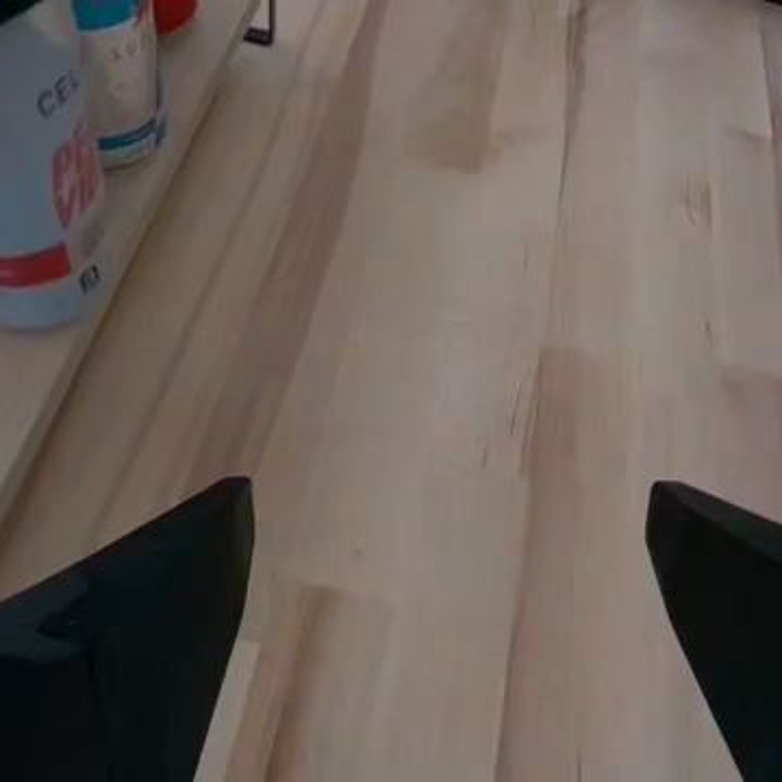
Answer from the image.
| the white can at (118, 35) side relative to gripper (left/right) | left |
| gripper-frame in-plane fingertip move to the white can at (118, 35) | left 4.4 inches, up 3.6 inches |
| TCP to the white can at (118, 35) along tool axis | 7.1 inches |
